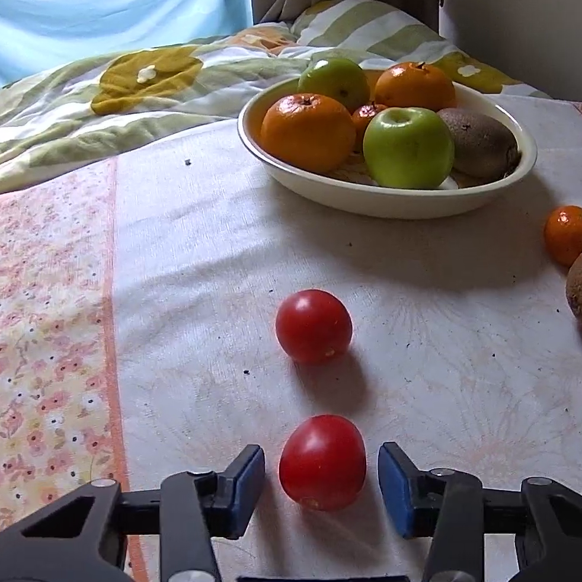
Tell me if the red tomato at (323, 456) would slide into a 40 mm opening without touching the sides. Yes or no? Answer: Yes
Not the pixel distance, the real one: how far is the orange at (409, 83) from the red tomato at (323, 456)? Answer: Around 263 mm
